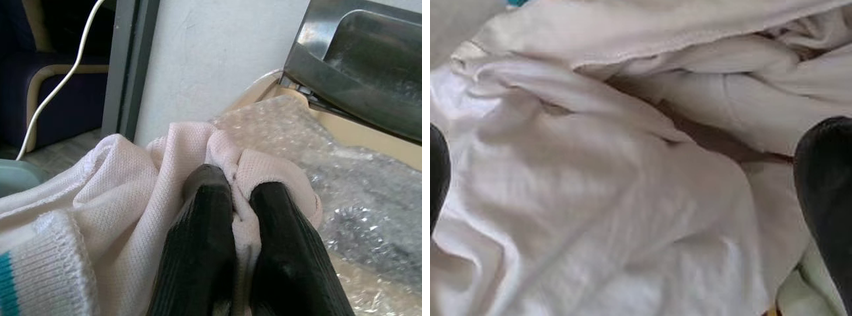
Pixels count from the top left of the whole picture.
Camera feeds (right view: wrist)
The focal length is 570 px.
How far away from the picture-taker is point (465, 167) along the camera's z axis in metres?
0.18

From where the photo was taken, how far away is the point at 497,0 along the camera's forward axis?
33.7cm

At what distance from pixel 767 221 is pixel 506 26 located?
0.14 m

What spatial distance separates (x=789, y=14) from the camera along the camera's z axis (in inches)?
9.07

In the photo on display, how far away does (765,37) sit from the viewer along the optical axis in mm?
250

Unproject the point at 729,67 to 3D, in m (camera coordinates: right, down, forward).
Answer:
(0.038, -0.039, 0.252)

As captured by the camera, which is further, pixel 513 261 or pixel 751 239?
pixel 751 239

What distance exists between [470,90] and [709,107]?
108 mm

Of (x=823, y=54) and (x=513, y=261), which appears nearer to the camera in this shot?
(x=513, y=261)

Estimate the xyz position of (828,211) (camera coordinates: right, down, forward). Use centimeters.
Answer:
(3.0, 0.8, 9.5)

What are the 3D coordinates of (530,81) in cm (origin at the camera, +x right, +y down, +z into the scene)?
(-4.3, -2.9, 22.1)

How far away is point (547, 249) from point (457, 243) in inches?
1.07

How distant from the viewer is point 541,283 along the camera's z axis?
17.7 centimetres

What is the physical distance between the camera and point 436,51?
291 mm

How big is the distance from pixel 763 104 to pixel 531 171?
4.70 inches

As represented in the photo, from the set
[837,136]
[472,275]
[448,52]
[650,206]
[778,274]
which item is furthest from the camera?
[448,52]

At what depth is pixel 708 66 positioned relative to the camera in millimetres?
251

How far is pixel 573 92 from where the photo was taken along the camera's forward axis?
22.0 centimetres

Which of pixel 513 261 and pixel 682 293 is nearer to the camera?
pixel 513 261

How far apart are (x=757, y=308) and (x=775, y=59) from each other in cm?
10.2

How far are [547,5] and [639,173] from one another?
0.299ft

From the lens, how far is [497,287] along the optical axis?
16.8cm

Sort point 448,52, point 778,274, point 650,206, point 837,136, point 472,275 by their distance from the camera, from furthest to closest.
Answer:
point 448,52 > point 778,274 > point 650,206 > point 472,275 > point 837,136
